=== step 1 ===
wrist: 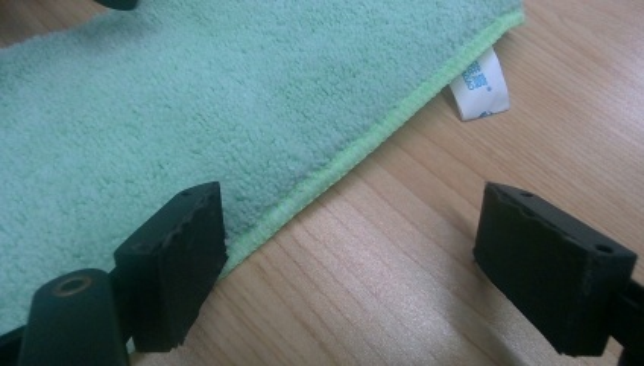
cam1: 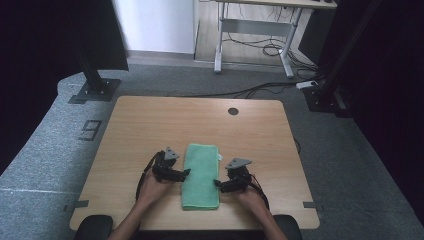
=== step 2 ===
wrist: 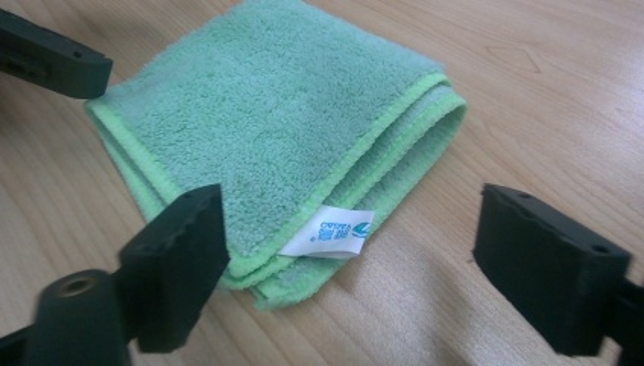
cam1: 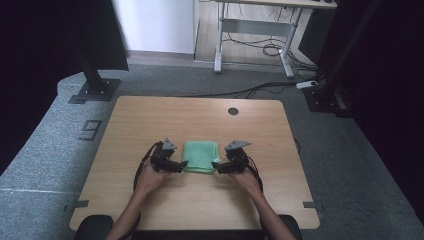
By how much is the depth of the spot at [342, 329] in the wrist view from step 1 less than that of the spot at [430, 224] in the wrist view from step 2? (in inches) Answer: 1.6
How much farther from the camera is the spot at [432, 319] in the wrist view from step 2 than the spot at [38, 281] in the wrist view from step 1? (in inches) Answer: 1.2
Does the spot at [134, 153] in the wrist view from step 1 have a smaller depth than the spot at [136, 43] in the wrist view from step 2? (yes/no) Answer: Yes
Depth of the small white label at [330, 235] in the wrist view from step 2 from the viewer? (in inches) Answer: 4.5
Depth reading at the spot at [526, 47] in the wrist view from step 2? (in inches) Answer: 7.2
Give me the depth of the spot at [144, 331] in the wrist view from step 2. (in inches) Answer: 2.5
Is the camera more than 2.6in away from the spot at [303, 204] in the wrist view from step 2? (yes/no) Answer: Yes
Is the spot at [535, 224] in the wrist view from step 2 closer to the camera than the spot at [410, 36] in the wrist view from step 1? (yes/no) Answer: Yes
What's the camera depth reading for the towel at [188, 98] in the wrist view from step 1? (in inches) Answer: 4.3
